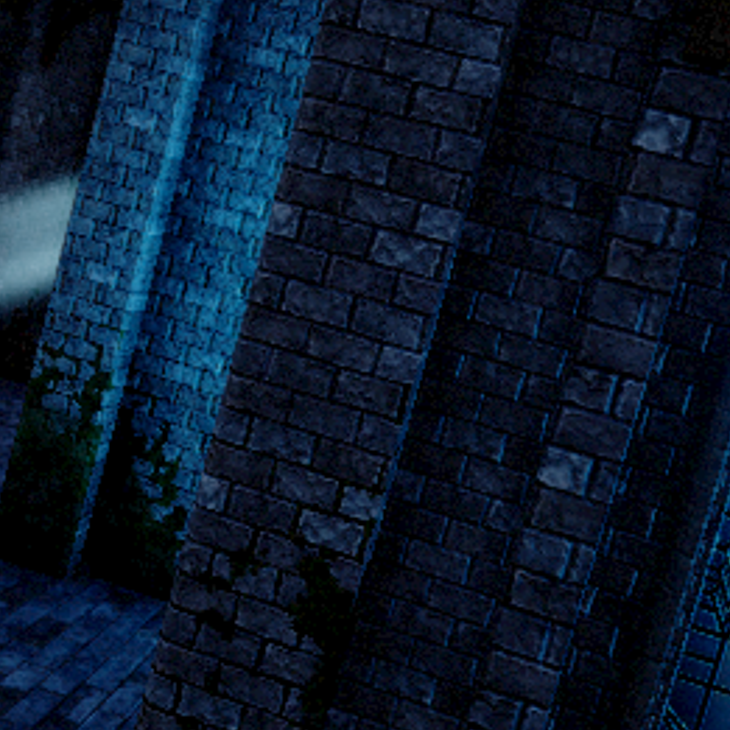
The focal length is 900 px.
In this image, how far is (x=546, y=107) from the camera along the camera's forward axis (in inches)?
195

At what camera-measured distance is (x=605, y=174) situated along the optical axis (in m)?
4.94

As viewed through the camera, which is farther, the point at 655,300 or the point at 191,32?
the point at 191,32

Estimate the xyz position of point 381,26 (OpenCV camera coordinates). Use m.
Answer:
(0.09, -1.79, 4.58)

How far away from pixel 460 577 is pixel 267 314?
191 centimetres

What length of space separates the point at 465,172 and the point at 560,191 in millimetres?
715

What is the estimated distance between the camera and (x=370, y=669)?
17.9 ft

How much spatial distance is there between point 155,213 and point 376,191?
414cm

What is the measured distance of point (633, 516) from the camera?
16.8 ft

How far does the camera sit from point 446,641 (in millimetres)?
5359

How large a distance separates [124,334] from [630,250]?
5.13 m

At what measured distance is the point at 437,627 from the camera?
17.6 feet

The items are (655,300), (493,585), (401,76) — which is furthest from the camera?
(493,585)

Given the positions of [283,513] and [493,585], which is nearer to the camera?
[283,513]

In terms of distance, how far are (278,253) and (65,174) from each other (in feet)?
45.6

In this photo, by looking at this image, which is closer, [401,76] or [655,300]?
[401,76]

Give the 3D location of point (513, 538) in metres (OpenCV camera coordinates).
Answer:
(0.85, 0.98, 5.23)

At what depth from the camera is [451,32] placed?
4.52m

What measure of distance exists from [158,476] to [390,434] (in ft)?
15.0

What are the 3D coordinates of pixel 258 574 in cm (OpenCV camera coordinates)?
(-58, 112, 498)

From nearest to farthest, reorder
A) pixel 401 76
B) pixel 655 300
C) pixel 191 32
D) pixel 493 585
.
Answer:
1. pixel 401 76
2. pixel 655 300
3. pixel 493 585
4. pixel 191 32

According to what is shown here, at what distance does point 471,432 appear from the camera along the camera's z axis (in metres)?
5.21

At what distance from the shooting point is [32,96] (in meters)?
14.8
